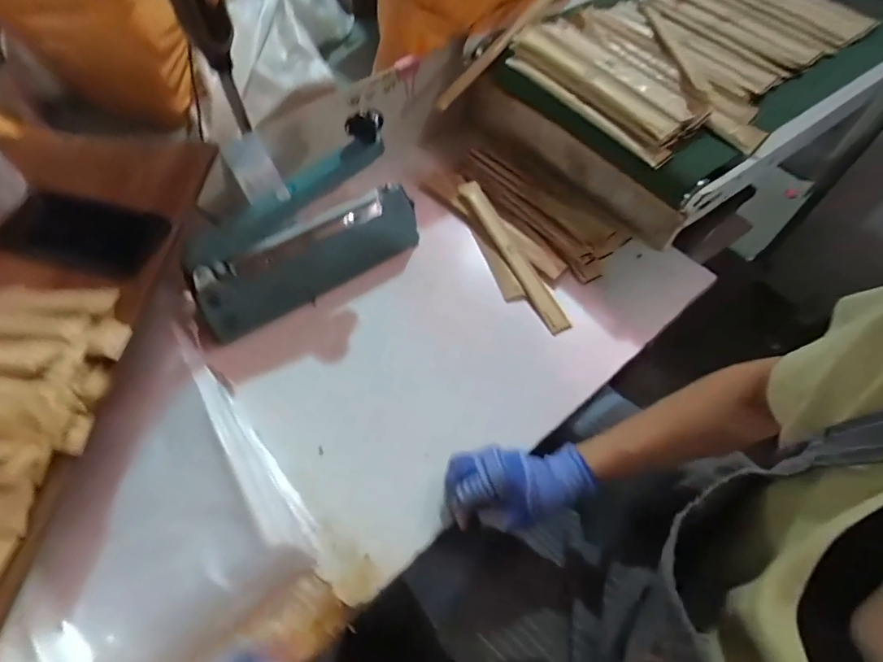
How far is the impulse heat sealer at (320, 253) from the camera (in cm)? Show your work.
Edge pixels: (196, 305), (405, 190)
Real span ≈ 29.4 cm
Span in the image = √((405 - 196)² + (305 - 190)²) = 239 px
Focal length ≈ 470 px
Depth = focal length × real span / span in the image = 470 × 29.4 / 239 = 57.8 cm
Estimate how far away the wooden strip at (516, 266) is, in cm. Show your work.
Edge pixels: (463, 182), (563, 331)
Real span ≈ 25.2 cm
Span in the image = √((563 - 463)² + (331 - 182)²) = 179 px
Depth = focal length × real span / span in the image = 470 × 25.2 / 179 = 66.2 cm
